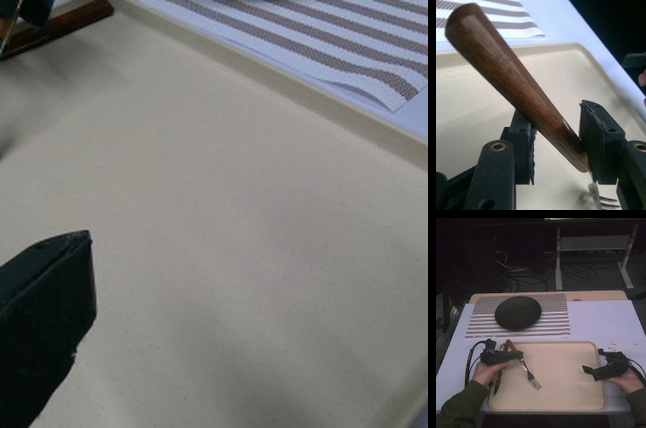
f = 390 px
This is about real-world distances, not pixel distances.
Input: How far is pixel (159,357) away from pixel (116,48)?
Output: approximately 235 mm
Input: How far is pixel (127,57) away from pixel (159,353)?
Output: approximately 218 mm
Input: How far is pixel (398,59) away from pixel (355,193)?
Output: approximately 118 mm
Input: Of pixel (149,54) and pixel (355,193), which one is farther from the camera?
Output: pixel (149,54)
